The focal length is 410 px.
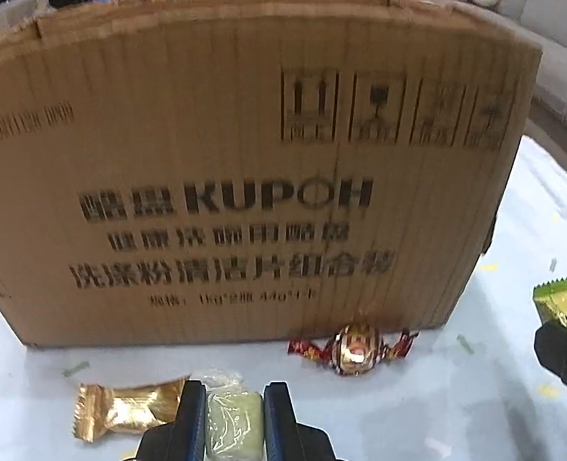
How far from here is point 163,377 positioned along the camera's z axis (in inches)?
7.04

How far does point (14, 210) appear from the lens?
12.8 centimetres

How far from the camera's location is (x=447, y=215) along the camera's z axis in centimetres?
15.2

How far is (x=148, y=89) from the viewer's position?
110 millimetres

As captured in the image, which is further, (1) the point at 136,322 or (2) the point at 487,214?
(1) the point at 136,322

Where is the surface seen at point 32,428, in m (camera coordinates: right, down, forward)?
(-0.119, 0.092, 0.150)

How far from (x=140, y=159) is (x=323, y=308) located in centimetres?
10.3

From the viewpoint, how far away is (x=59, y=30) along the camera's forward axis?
20.8cm

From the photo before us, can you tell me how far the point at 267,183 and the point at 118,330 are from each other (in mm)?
105

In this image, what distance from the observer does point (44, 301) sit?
0.526ft

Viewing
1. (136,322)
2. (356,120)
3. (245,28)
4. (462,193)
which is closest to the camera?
(245,28)

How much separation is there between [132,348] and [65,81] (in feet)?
0.45

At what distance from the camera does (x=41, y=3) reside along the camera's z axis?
0.47 m

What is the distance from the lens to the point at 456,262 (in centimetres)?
17.0

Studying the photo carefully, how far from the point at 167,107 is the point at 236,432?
3.82 inches

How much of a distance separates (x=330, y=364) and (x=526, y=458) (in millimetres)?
111

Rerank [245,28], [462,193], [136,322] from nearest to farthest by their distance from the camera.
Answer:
[245,28]
[462,193]
[136,322]

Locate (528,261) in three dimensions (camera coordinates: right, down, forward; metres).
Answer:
(0.175, 0.016, 0.252)

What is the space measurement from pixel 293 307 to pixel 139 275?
0.223ft

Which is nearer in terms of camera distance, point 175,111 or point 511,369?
point 175,111

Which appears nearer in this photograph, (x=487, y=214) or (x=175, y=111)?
(x=175, y=111)

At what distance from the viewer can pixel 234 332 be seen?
0.613ft

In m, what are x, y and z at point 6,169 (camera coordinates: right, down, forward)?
(-0.094, -0.025, 0.117)
